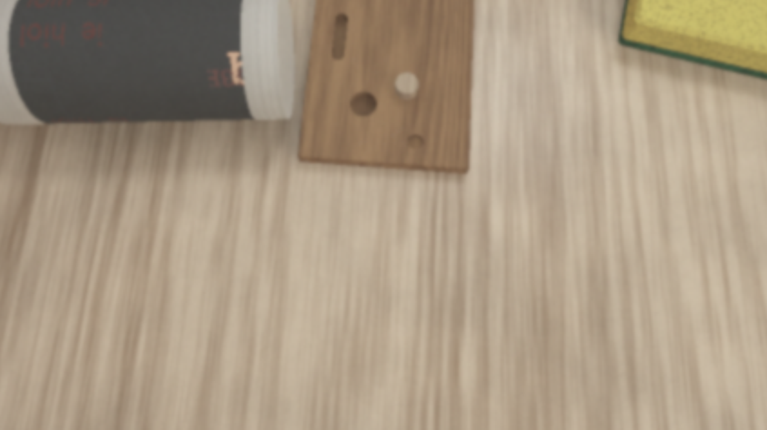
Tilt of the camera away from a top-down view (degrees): 13
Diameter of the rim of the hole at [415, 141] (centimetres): 0.8
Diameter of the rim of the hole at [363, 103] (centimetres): 1.3
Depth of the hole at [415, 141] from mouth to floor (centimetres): 0.3
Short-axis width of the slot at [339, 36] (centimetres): 0.6
